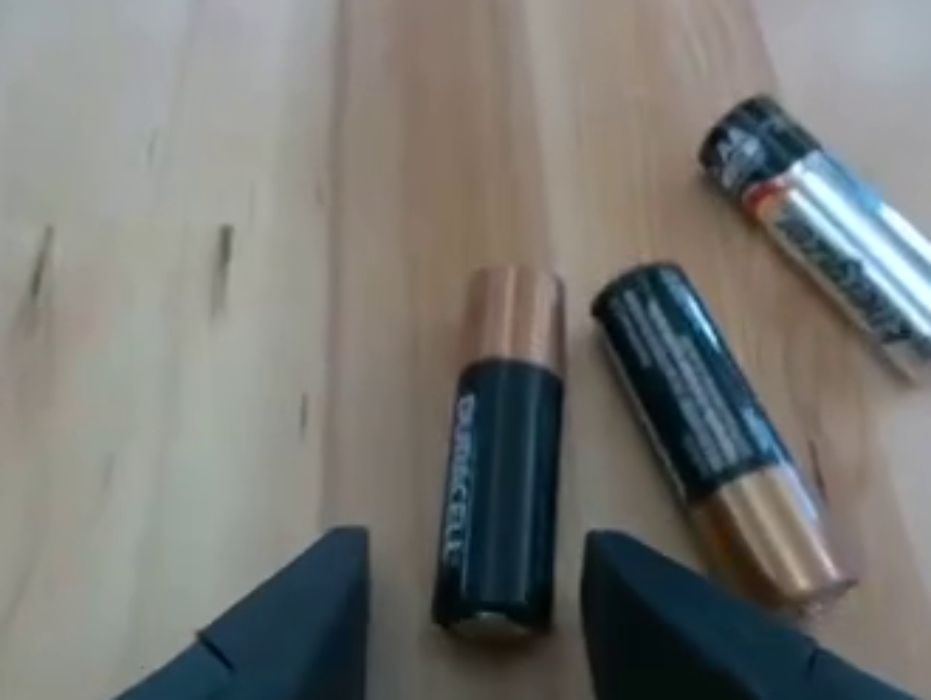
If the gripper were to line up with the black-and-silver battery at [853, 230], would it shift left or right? Right, I think.
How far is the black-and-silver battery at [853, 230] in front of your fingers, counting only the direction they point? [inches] Approximately 1.3 in.
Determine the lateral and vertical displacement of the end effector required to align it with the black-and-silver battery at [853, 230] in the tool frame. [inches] You'd move 2.1 in right and 1.4 in up.
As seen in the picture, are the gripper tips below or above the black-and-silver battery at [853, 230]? The gripper tips appear below the black-and-silver battery at [853, 230] in the picture.
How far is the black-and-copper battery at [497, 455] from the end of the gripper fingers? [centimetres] Approximately 1.5 cm.
